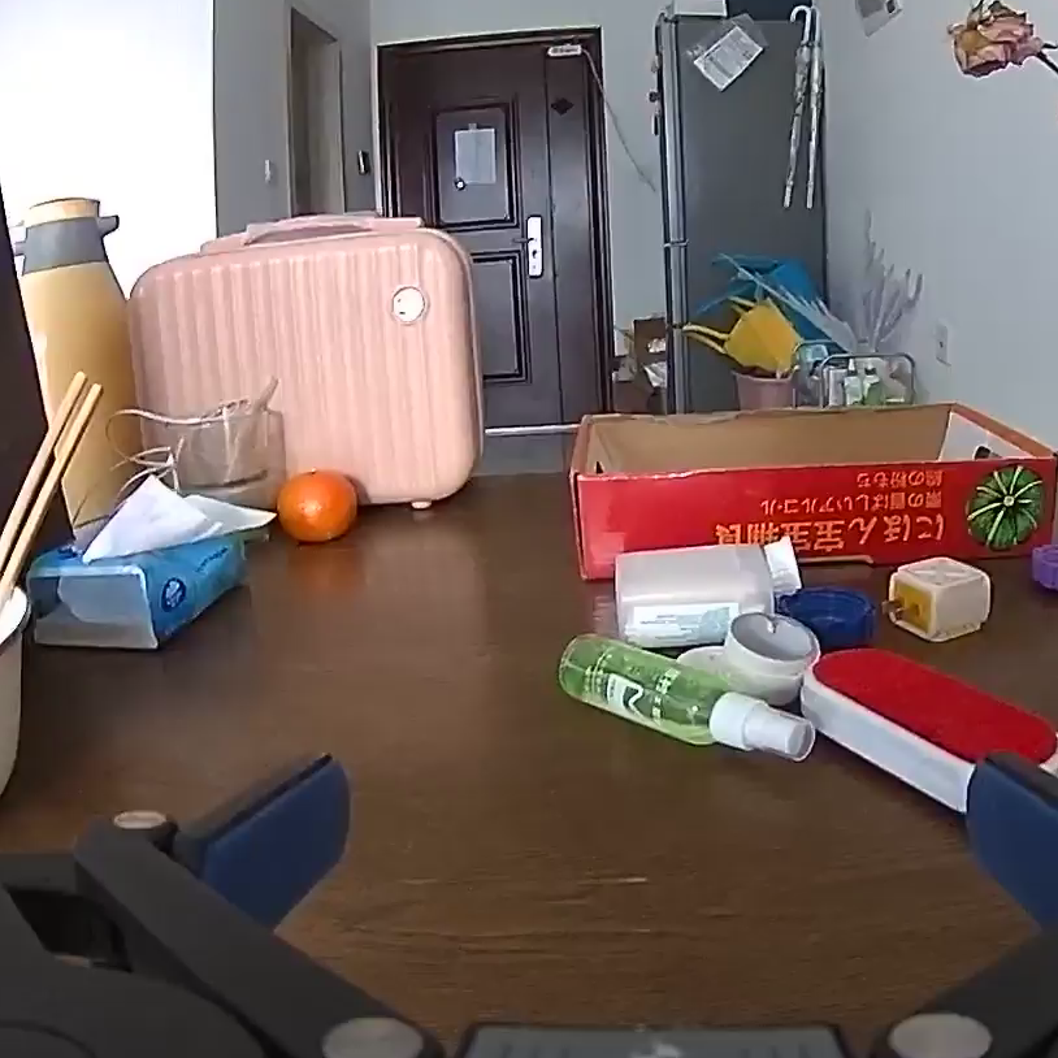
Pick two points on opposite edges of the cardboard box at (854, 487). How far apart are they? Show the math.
Actual span ~ 32.3 cm
Endpoints: (574, 497), (1056, 481)
Span in the image = sqrt((1056 - 574)**2 + (497 - 481)**2) = 482 px
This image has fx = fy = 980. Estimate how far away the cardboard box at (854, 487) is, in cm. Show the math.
Distance = focal length * actual span / span in the image = 980 * 32.3 / 482 = 65.7 cm
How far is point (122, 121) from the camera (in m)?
2.56
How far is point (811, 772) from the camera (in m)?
0.39
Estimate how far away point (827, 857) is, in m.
0.34
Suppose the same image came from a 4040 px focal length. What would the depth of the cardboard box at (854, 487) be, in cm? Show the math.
Distance = focal length * actual span / span in the image = 4040 * 32.3 / 482 = 270.7 cm
